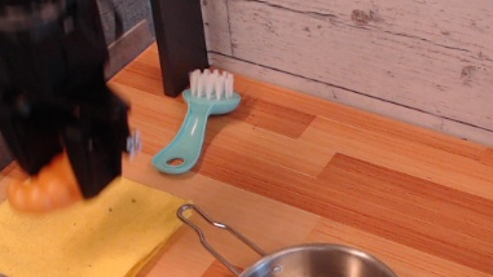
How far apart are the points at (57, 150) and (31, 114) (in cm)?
4.0
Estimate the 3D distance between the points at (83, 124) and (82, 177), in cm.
3.2
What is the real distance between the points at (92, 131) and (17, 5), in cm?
6.9
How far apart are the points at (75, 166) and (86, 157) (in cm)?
1.3
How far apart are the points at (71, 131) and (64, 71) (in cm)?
3.0
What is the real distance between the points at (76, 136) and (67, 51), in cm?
4.2
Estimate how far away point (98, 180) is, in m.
0.430
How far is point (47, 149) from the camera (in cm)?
44.6
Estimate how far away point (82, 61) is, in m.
0.401
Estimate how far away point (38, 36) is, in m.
0.370
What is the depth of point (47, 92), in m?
0.388
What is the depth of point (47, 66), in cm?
38.1
